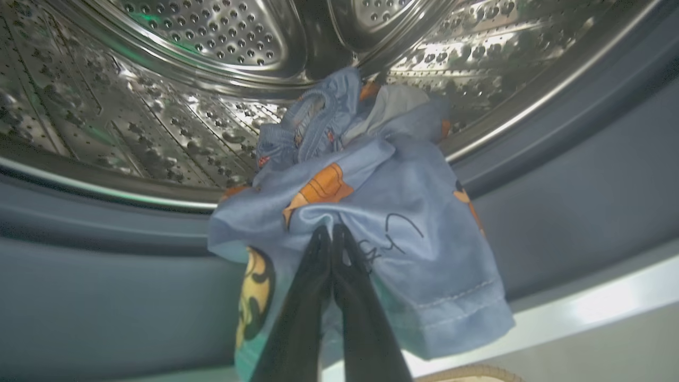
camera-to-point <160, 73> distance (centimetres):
33.1
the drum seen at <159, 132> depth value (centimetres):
28.4
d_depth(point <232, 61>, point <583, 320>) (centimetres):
21.3
